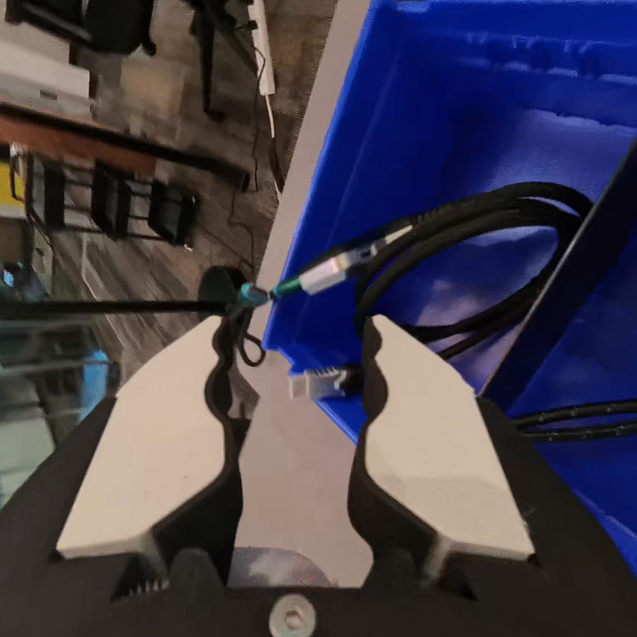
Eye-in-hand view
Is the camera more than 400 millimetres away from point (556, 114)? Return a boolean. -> false
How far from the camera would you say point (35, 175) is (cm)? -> ~158.1 centimetres
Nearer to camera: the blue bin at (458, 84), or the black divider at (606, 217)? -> the black divider
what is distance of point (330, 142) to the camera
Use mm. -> ~234 millimetres
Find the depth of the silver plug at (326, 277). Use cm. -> ~21.0 centimetres
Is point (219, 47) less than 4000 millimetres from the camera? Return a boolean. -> true
